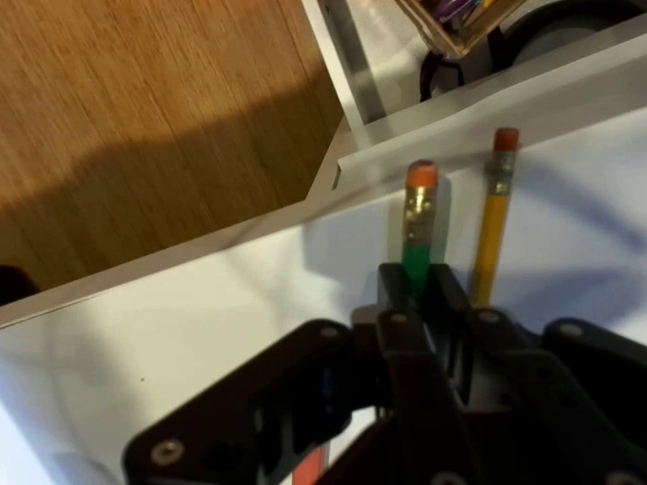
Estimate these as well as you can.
**Find a yellow pencil. Give the pixel, then the depth in centimetres. Write "unknown" for anything that's not in the picture.**
(490, 236), 16.7 cm

**Point to the green pencil, then give the depth in centimetres. Write "unknown" for anything that's not in the picture.**
(416, 255), 16.9 cm

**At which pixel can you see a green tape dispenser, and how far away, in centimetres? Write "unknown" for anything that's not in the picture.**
unknown

